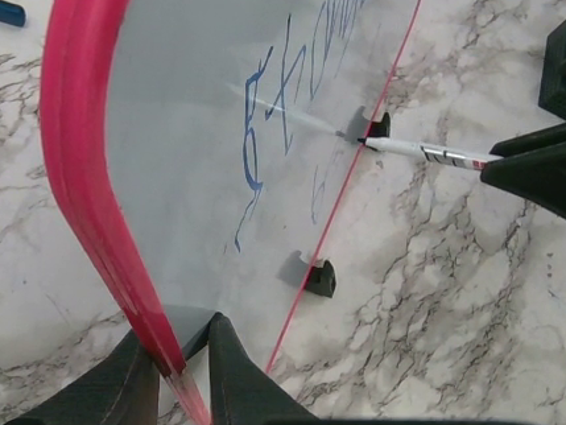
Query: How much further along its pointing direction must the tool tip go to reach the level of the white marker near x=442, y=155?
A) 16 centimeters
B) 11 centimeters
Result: A
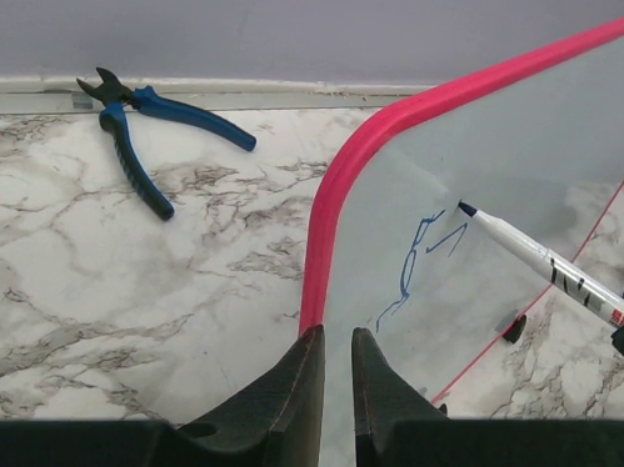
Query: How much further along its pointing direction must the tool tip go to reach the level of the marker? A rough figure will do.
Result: 3 centimeters
